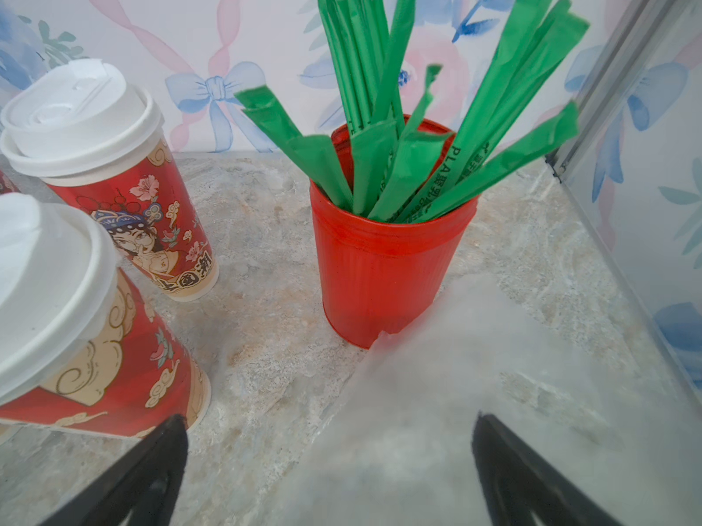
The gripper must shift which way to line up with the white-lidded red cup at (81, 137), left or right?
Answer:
Left.
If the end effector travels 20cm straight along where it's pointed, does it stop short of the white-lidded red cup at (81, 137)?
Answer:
No.
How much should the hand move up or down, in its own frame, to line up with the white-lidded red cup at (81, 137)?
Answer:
7.3cm up.
